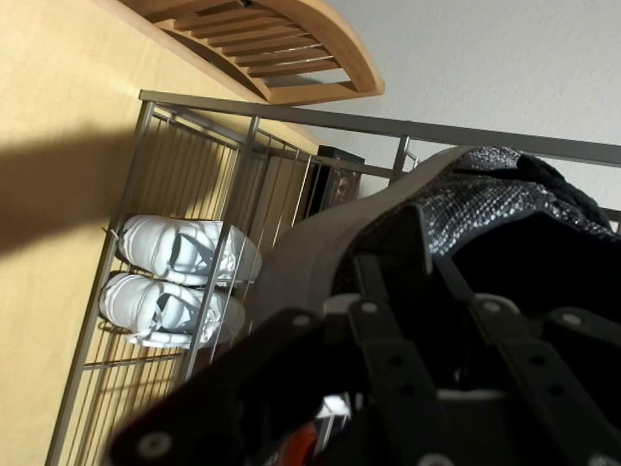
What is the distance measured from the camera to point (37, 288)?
64.2 centimetres

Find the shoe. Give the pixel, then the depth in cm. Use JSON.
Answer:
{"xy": [479, 208], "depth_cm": 17.7}

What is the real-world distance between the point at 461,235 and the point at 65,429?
0.76 m

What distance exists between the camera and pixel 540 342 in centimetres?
10.4

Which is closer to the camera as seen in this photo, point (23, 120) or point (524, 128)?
point (23, 120)

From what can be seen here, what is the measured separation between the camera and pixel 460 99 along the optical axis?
1.14 metres

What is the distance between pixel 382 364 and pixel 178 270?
62.4cm

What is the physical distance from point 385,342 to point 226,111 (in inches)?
21.56

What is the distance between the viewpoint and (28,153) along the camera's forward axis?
1.930ft

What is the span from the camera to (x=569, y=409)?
0.08 metres

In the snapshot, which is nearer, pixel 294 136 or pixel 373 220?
pixel 373 220

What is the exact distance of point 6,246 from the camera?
0.59 metres

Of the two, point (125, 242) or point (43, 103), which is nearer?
point (43, 103)

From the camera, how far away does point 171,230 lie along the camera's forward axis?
0.68 metres

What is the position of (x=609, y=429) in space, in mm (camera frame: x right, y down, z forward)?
(48, 31, 76)

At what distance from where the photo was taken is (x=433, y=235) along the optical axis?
6.47 inches

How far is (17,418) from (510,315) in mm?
749

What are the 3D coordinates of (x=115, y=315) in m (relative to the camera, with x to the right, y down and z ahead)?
(-0.273, 0.116, 0.669)
